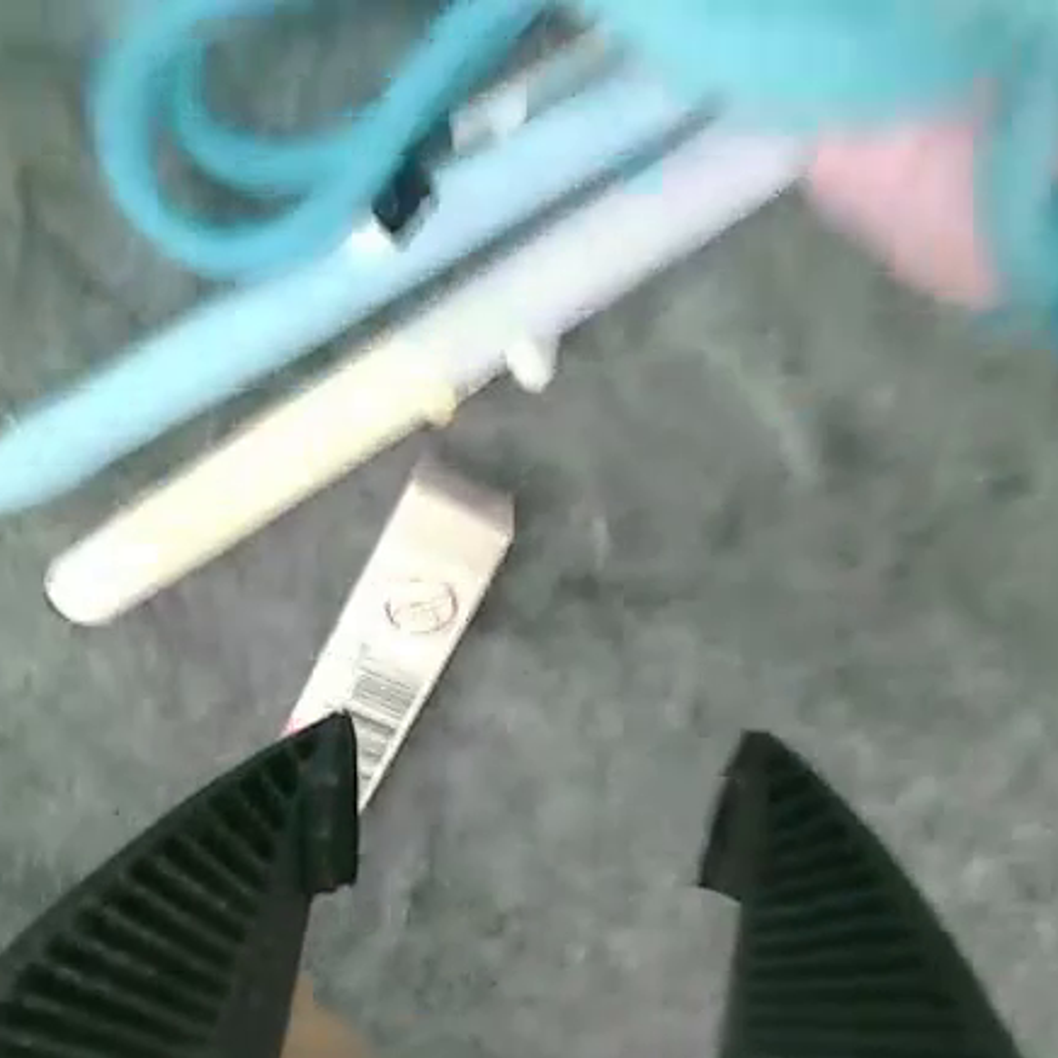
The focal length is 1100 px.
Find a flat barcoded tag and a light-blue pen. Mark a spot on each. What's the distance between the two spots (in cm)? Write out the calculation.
Flat barcoded tag: pixel (394, 629), depth ~ 16.5 cm
Light-blue pen: pixel (311, 316), depth ~ 14.9 cm
Gap across the image ~ 4.5 cm
Depth gap = 16.5 - 14.9 = 1.6 cm
Distance = sqrt(gap across the image**2 + depth gap**2) = sqrt(4.5**2 + 1.6**2) = 4.8 cm
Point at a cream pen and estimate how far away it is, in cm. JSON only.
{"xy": [246, 501], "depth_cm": 15.7}
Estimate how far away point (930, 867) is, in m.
0.191
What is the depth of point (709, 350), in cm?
15.5
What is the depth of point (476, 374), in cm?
14.8
